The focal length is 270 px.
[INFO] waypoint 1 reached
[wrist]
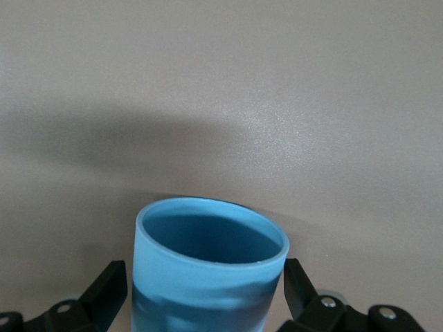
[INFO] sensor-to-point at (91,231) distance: 16.8 cm
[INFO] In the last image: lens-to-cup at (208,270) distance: 11.0 cm
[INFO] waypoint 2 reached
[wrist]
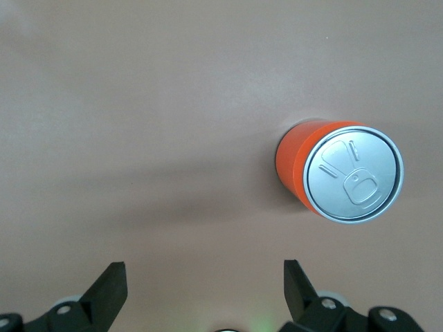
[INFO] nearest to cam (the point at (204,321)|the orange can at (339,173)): the orange can at (339,173)
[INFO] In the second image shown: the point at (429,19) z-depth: 57.6 cm
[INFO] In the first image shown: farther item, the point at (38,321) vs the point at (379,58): the point at (379,58)
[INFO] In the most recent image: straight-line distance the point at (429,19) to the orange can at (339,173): 44.1 cm
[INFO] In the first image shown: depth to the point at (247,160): 17.0 cm
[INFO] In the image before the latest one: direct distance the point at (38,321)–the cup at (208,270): 6.7 cm
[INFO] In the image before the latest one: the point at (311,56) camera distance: 16.5 cm
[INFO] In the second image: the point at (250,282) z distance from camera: 69.4 cm
